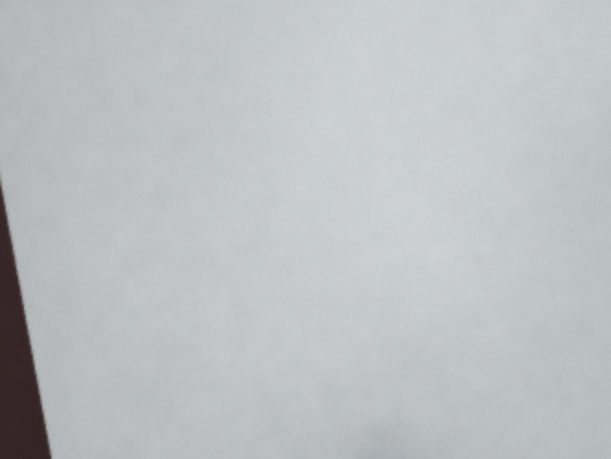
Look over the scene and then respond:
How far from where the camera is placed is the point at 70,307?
17.5cm

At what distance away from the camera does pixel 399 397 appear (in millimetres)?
147

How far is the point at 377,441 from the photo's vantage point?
14.7 cm

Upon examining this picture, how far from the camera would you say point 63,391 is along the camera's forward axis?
0.563 ft

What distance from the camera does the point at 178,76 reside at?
0.18m

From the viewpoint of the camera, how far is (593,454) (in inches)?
5.22

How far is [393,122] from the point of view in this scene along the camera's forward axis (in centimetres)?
15.8
